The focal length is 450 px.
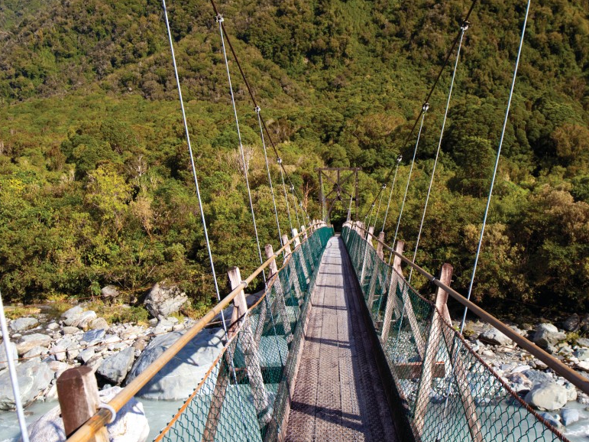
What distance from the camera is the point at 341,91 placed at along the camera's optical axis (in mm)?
47944

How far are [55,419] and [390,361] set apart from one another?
4678 millimetres

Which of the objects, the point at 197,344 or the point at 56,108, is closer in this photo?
the point at 197,344

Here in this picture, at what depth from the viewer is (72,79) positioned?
2146 inches

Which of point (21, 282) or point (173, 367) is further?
point (21, 282)

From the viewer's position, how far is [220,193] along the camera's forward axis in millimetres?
16842

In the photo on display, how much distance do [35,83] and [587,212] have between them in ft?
190

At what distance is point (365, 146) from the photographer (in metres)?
33.1

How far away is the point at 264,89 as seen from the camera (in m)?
46.6

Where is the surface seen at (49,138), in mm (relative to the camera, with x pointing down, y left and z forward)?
(-4649, 13685, 26584)

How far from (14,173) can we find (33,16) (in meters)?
68.7

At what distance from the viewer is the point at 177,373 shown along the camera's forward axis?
7.66 metres

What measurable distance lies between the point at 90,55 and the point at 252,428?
6465cm

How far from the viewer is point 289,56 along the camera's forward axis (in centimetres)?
5448

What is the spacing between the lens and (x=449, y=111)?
32.8m

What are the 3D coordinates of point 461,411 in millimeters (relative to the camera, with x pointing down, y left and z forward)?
(994, -877, 2301)

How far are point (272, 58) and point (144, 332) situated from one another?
48936 mm

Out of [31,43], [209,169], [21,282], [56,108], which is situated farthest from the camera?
[31,43]

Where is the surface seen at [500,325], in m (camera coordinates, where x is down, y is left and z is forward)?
(0.39, -0.78, 1.64)

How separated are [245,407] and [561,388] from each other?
20.7 ft

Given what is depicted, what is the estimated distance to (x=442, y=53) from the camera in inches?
2034

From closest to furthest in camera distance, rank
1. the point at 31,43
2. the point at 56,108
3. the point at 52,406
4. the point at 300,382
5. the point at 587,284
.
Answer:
the point at 300,382 < the point at 52,406 < the point at 587,284 < the point at 56,108 < the point at 31,43

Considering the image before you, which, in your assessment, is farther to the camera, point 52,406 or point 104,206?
point 104,206
